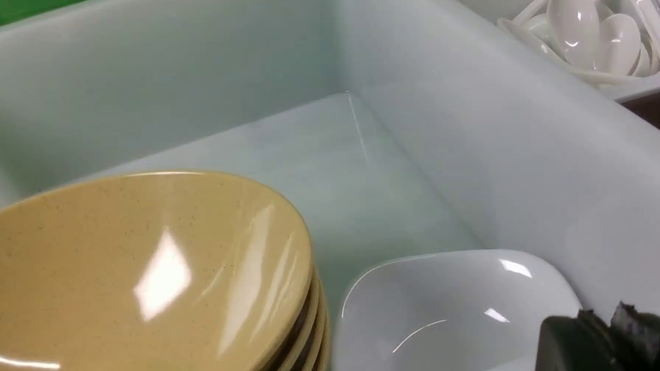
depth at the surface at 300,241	30.4 centimetres.
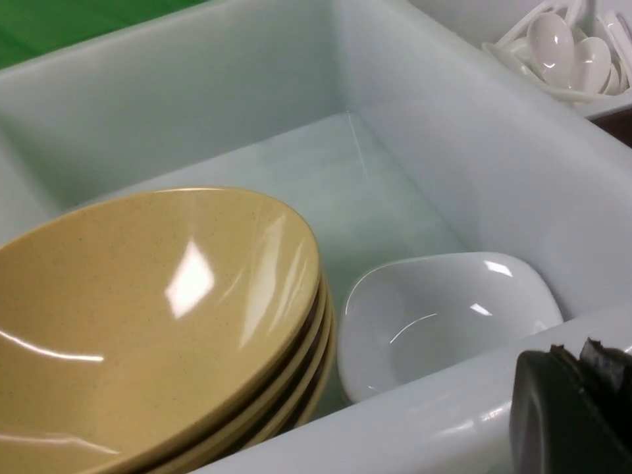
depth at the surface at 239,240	37.8 centimetres.
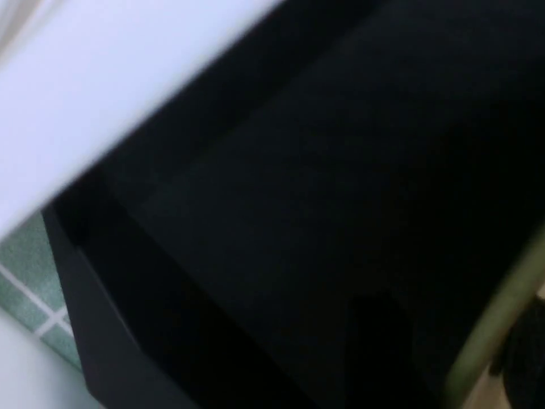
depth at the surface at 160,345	14.7 centimetres.
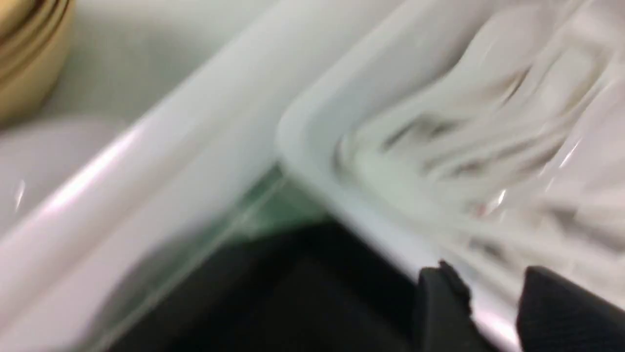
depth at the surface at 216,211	27.2 centimetres.
